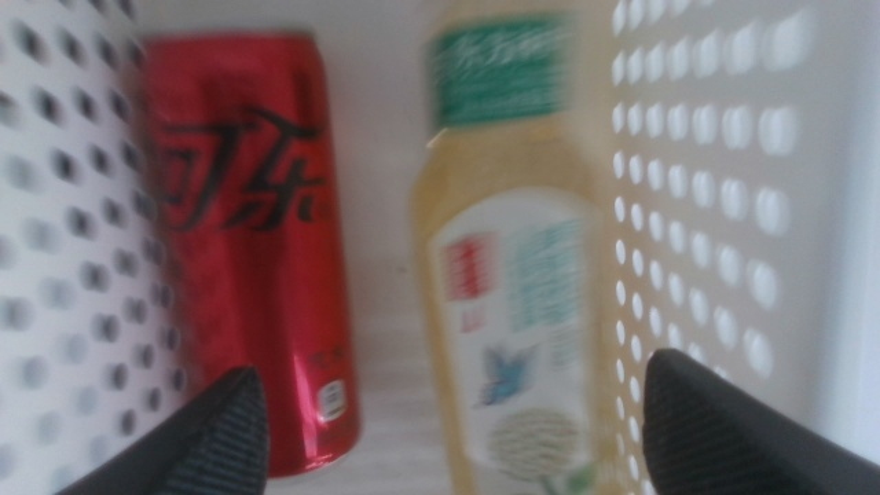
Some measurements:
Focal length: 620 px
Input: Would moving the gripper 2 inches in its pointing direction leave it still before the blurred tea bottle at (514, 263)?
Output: yep
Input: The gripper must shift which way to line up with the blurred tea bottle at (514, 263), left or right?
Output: right
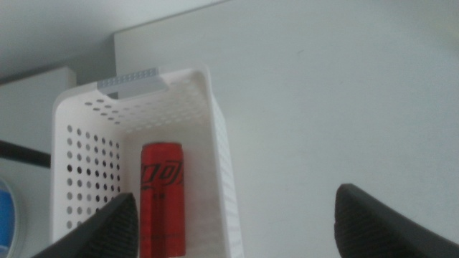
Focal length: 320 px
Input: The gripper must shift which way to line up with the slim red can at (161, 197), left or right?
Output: left
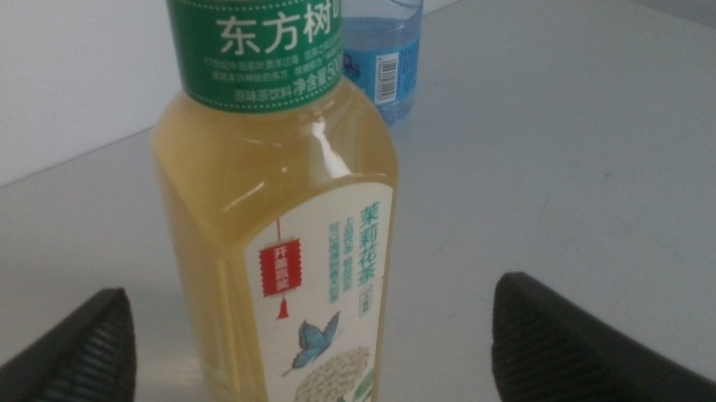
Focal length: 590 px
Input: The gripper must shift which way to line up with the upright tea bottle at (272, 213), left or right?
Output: left
